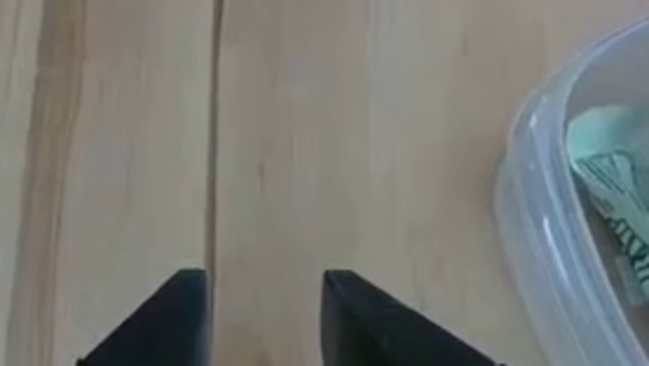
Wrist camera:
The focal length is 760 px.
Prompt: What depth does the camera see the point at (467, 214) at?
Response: 19.0 cm

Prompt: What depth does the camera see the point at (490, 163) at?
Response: 19.6 cm

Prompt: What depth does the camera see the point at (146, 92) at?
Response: 18.4 cm

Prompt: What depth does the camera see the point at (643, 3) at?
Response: 21.8 cm

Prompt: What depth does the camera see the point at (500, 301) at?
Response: 18.5 cm

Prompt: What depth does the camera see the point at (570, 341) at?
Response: 16.4 cm

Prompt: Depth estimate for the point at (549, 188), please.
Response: 14.8 cm

